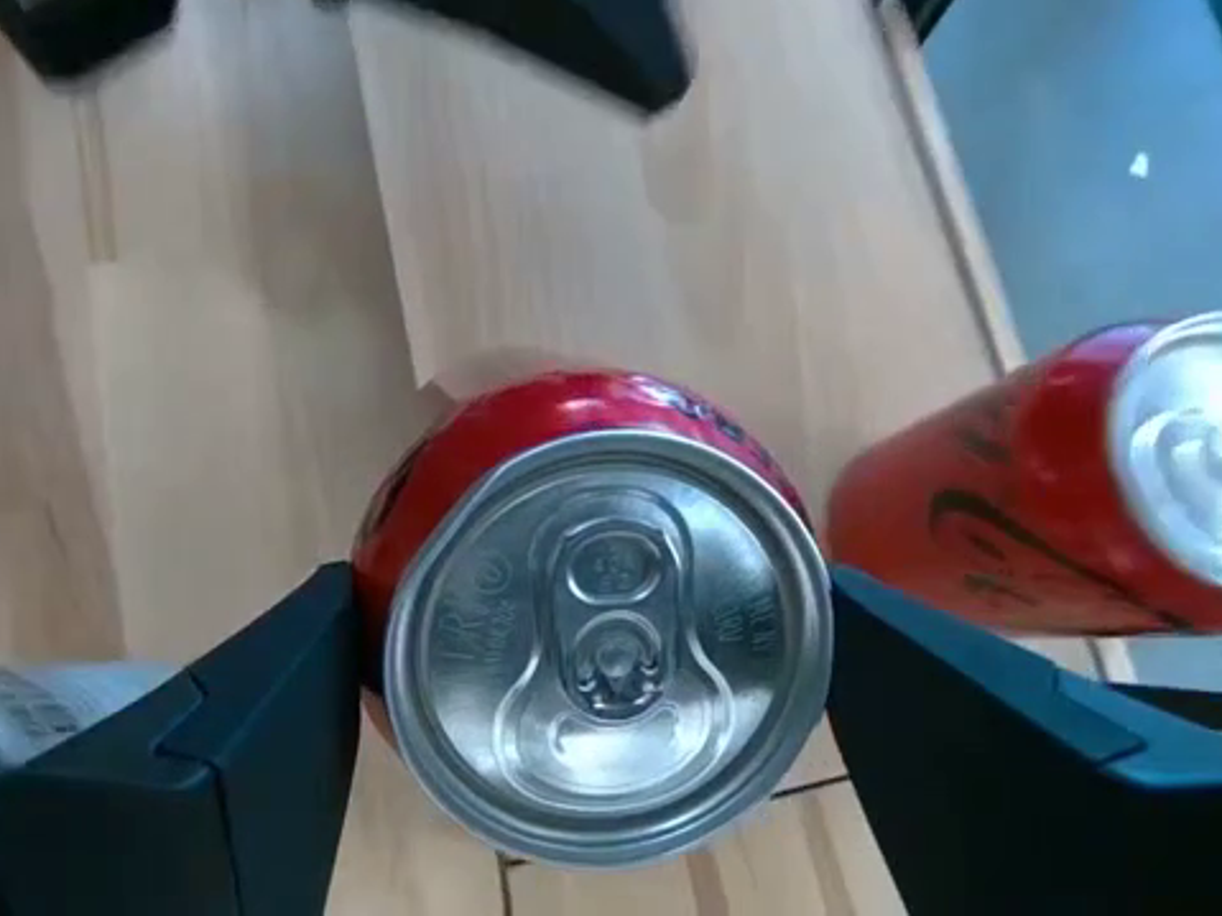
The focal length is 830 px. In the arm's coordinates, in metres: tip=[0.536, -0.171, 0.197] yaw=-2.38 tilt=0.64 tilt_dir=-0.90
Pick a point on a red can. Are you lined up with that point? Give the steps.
Red can: pixel (598, 611)
Where the gripper would land, going straight down: (609, 599)
Offset right in the picture ≈ -0.004 m
Offset up in the picture ≈ -0.003 m
Picture right, in the arm's axes = (cos(yaw), sin(yaw)) = (cos(-2.38), sin(-2.38)) = (-0.724, -0.690)
Picture up, in the arm's axes = (-sin(yaw), cos(yaw)) = (0.690, -0.724)
Move = offset right × picture right + offset up × picture up = -0.004 × (-0.724, -0.690) + (-0.003) × (0.690, -0.724) = (0.001, 0.005) m
Goal = tip + move = (0.536, -0.171) + (0.001, 0.005) = (0.537, -0.166) m
Length of the move = √(0.001² + 0.005²) = 0.005 m
Lined up (within 0.02 m)? 0.005 < 0.02, so yes
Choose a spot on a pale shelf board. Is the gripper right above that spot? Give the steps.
Pale shelf board: pixel (516, 230)
Where the gripper would land, going straight down: (609, 599)
Offset right in the picture ≈ -0.006 m
Offset up in the picture ≈ 0.143 m
Picture right, in the arm's axes = (cos(yaw), sin(yaw)) = (cos(-2.38), sin(-2.38)) = (-0.724, -0.690)
Picture up, in the arm's axes = (-sin(yaw), cos(yaw)) = (0.690, -0.724)
Move = offset right × picture right + offset up × picture up = -0.006 × (-0.724, -0.690) + 0.143 × (0.690, -0.724) = (0.103, -0.099) m
Goal = tip + move = (0.536, -0.171) + (0.103, -0.099) = (0.639, -0.270) m
Length of the move = √(0.103² + (-0.099)²) = 0.143 m
Lined up (within 0.02 m)? 0.143 ≥ 0.02, so no
